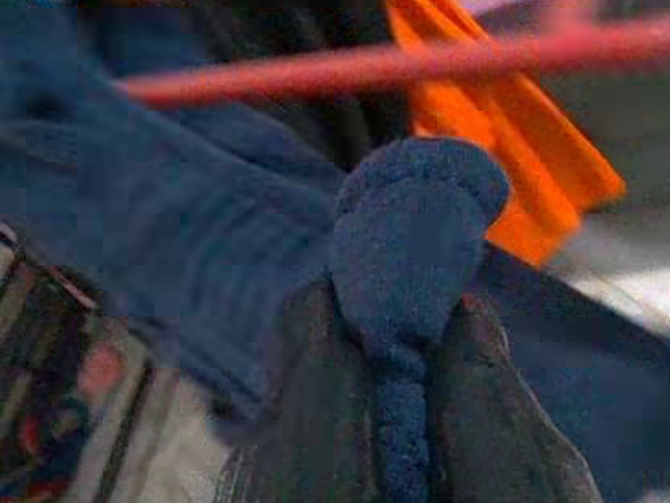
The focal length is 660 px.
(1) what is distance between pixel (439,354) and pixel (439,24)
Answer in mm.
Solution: roughly 585mm
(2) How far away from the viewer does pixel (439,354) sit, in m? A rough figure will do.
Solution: Around 0.07m.
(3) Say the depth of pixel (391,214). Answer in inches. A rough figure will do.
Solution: Roughly 3in.
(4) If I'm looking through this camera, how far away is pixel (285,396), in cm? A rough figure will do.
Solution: 7cm or so.
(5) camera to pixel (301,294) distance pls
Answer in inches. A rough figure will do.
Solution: It's roughly 3in from the lens.
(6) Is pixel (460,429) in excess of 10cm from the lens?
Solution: No
